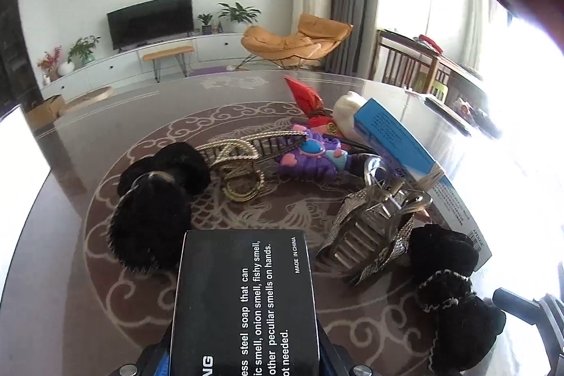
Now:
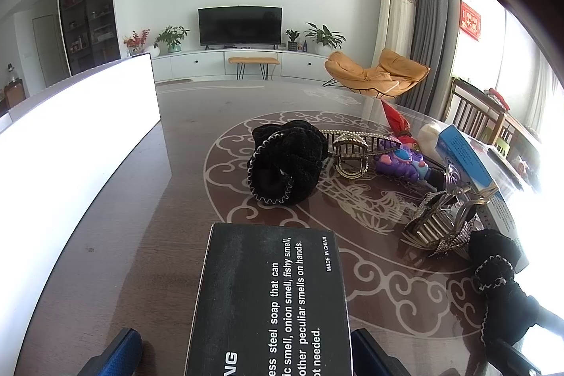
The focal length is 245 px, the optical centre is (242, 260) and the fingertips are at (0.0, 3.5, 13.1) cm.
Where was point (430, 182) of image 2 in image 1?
[352, 171]
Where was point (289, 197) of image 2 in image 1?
[162, 266]
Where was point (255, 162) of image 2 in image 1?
[114, 226]
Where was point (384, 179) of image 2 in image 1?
[292, 183]
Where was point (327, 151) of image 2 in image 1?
[208, 180]
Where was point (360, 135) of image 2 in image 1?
[254, 138]
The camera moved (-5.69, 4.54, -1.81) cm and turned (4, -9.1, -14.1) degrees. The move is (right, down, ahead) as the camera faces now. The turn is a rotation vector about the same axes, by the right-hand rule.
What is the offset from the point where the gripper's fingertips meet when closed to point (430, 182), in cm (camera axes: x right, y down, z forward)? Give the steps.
Same point in image 1: (352, 171)
Lens distortion: too large to triangulate
Depth: about 18.4 cm
Right of the camera: about 18.9 cm
Down from the camera: about -7.9 cm
Offset = (right, down, depth) - fingertips = (18.9, -7.9, 18.4) - (0.0, 3.5, 13.1) = (18.9, -11.4, 5.3) cm
Would closing now pinch that exact spot? no
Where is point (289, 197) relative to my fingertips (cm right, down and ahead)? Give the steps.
Same point in image 1: (162, 266)
Lens distortion: small
Without the rotation = (162, 266) rotated by (-4, 9.1, 14.1) degrees = (202, 268)
Disparity in x = 202 - 289 = -87 px
Pixels from centre = 202 - 242 = -40 px
Depth = (focal length * move right - pixels from centre * move ahead) / disparity = (245 * (-5.69) - (-40) * (-1.81)) / (-87) = (-1394.05 - 72.4) / (-87) = -1466.45 / (-87) = 16.9 cm
Right of the camera: about 3.3 cm
Down from the camera: about -4.5 cm
Offset = (right, down, depth) - fingertips = (3.3, -4.5, 16.9) - (0.0, 3.5, 13.1) = (3.3, -8.0, 3.8) cm
Would closing now pinch that exact spot? no
